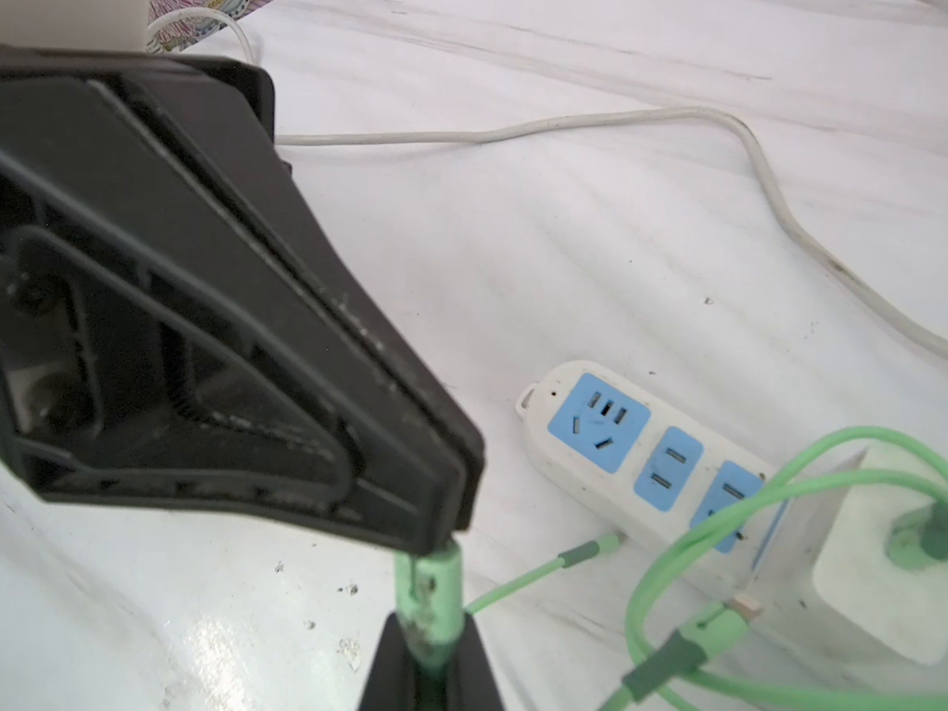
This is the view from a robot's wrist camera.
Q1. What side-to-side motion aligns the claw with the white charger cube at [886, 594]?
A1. Lining my fingers up with the white charger cube at [886, 594] takes a sideways move of 4.8 inches to the right.

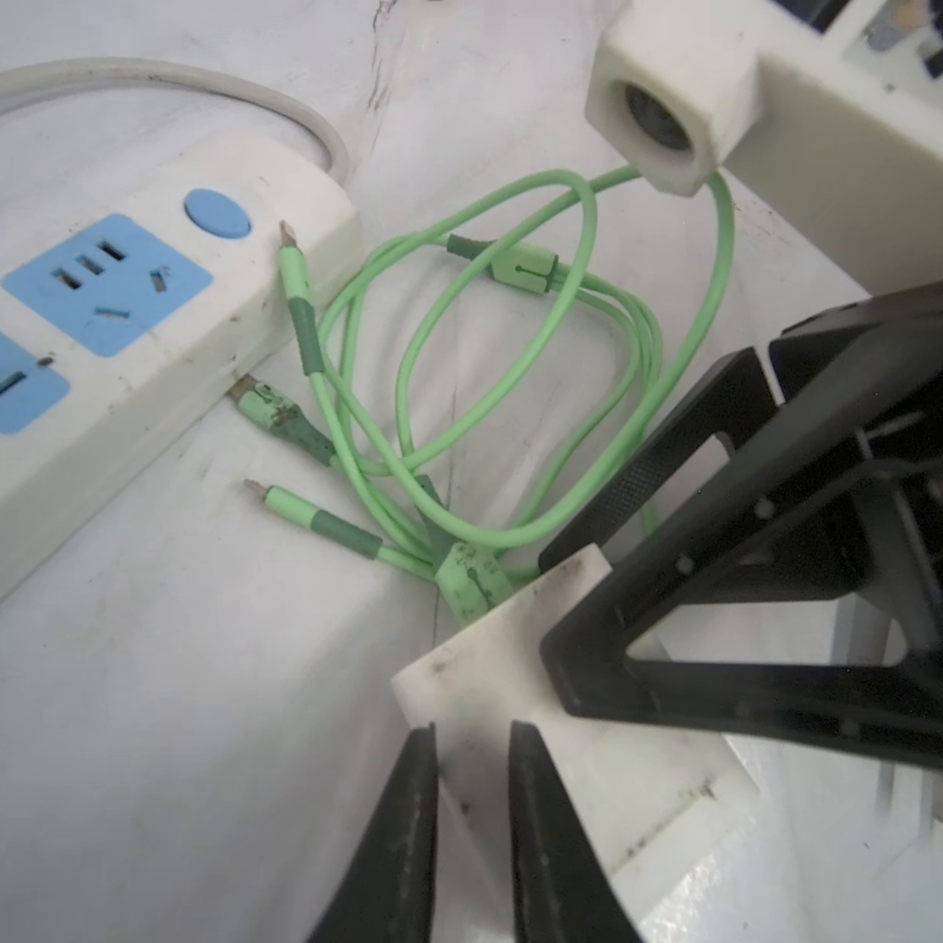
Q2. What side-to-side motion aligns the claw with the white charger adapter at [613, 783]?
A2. Lining my fingers up with the white charger adapter at [613, 783] takes a sideways move of 1.0 inches to the right.

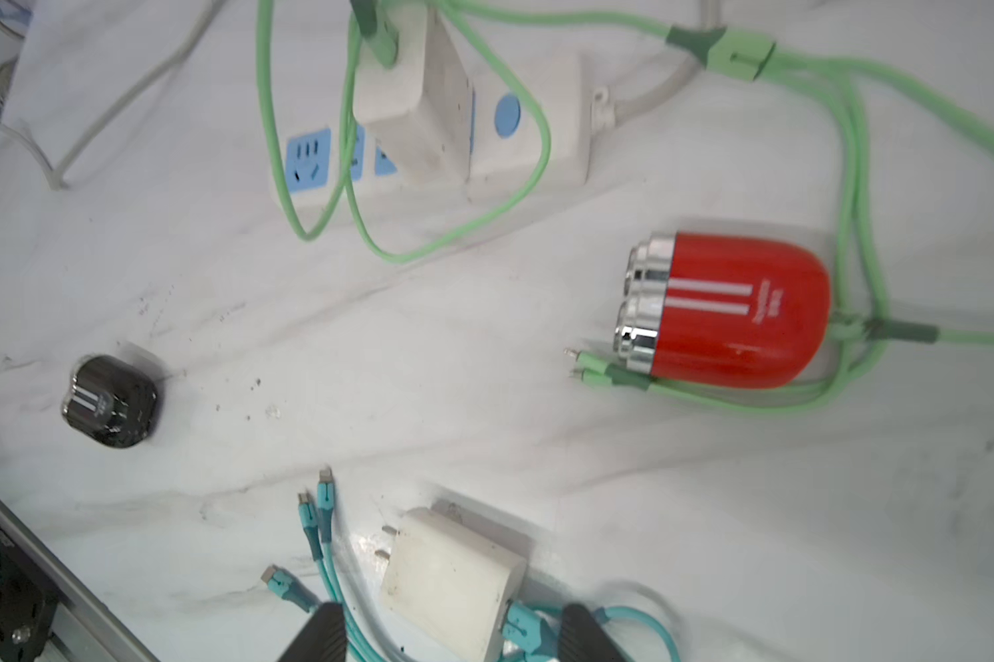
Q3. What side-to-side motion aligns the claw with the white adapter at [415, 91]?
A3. Lining my fingers up with the white adapter at [415, 91] takes a sideways move of 0.6 inches to the left.

